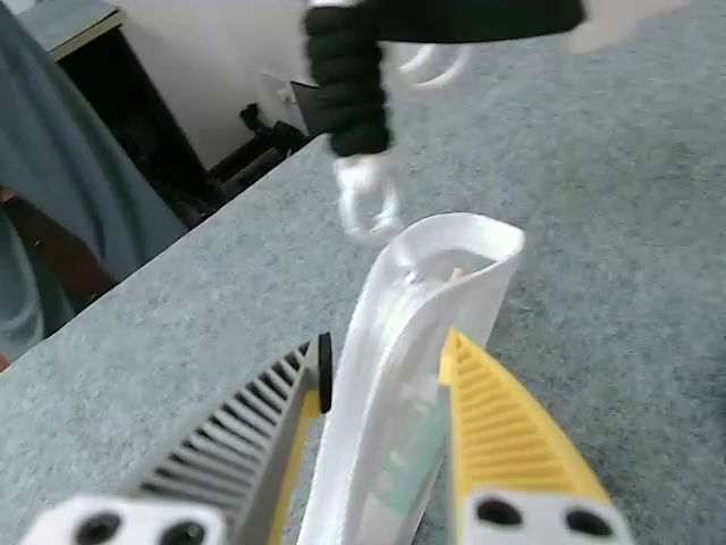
How much farther the point at 33,508 is than the point at 602,469 from the camera: 10 cm.
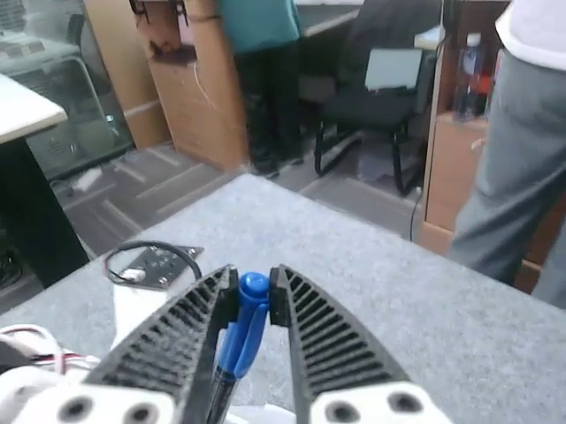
How much farther the point at 173,170 is than the point at 401,86 from the camera: 55 cm.
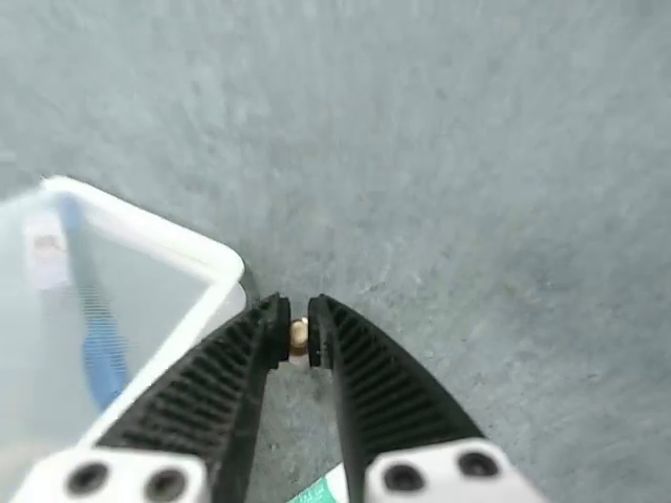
How much farther the point at 630,163 is than the pencil near 298,335 from the camera: 13 cm.
